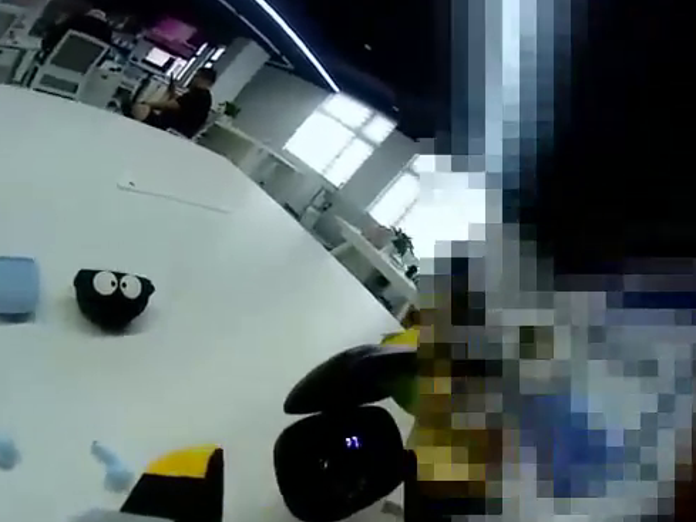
<question>Is the spot at pixel [110, 403] less than 7 centimeters out from the lens? Yes or no?</question>
<answer>no</answer>
<question>Kindly provide the distance between the spot at pixel [123, 397] and the white table @ [205, 276]. Answer in centimeters.</question>
<answer>22.9 centimeters</answer>
<question>camera to the spot at pixel [207, 357] distance pls
Answer in centimeters.</question>
<answer>25.2 centimeters</answer>
<question>How far away does the spot at pixel [291, 236] sit from the point where this was shot (centimeters)?</question>
<answer>85.7 centimeters</answer>
<question>By what amount is the spot at pixel [366, 171] deeper than the spot at pixel [123, 397] (centimeters)?</question>
<answer>475.2 centimeters</answer>
<question>Which one is less deep in the scene, the white table @ [205, 276] or the spot at pixel [254, 233]?</question>
<answer>the white table @ [205, 276]</answer>
<question>What's the depth of the spot at pixel [303, 342] in this frame (centimeters)?</question>
<answer>41.4 centimeters</answer>
